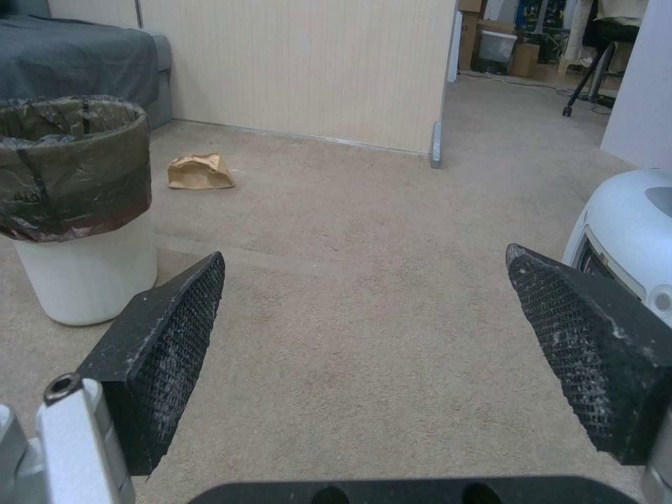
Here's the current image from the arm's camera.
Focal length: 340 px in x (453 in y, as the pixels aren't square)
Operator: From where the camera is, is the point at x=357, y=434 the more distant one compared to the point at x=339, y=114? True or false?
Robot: false
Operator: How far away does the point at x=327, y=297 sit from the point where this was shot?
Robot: roughly 717mm
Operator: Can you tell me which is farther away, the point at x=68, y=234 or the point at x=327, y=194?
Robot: the point at x=327, y=194
